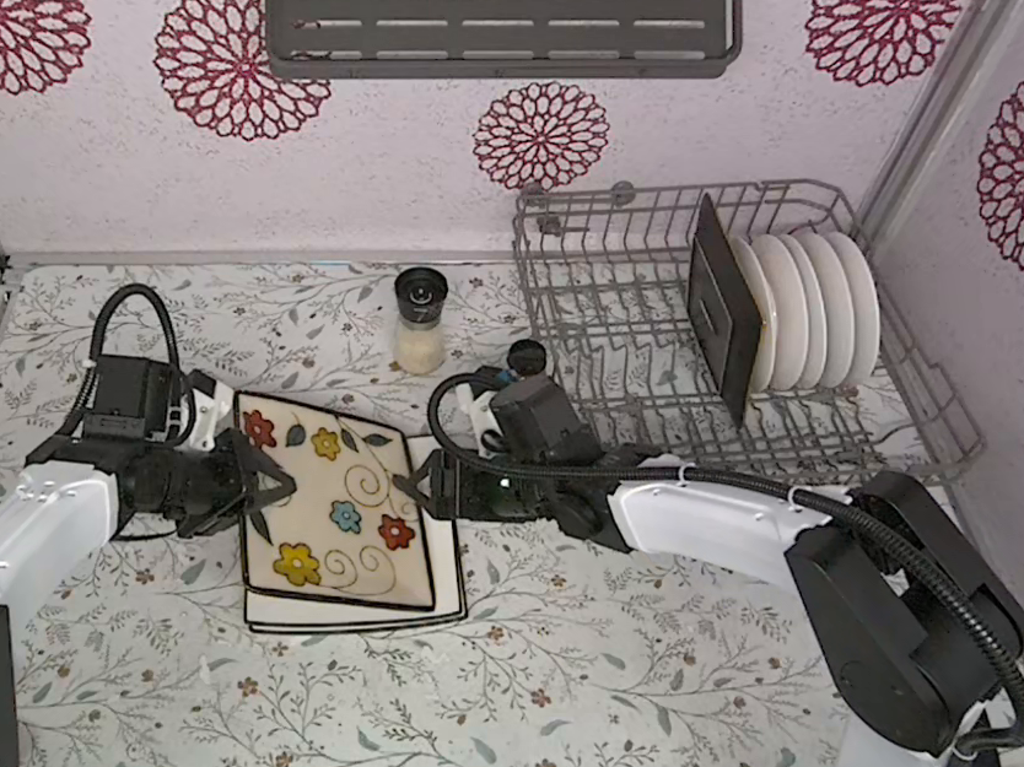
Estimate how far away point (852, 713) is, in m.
0.531
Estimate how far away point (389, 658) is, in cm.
88.8
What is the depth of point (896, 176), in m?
1.149
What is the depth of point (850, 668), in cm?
51.2
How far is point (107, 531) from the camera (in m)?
0.636
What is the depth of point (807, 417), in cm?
107.1
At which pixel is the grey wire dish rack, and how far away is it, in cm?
(604, 264), 123.4 cm
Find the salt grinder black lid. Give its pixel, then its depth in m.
(422, 292), 1.042 m
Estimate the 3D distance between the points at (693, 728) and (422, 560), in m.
0.293
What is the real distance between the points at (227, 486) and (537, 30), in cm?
56.8
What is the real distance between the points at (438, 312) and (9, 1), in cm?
58.0
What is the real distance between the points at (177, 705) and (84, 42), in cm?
71.7
